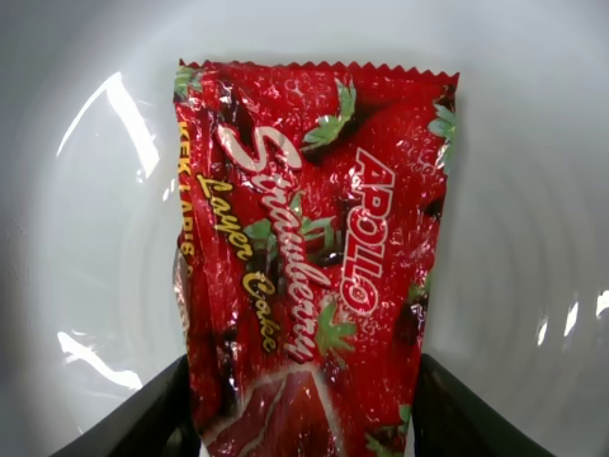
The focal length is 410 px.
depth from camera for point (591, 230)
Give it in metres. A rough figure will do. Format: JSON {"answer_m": 0.09}
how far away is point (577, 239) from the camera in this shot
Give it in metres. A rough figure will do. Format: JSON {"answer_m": 0.10}
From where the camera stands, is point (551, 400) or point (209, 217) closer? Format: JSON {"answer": "point (209, 217)"}
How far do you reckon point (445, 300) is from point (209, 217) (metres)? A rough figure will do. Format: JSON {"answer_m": 0.06}
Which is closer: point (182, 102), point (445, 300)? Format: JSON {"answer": "point (182, 102)"}
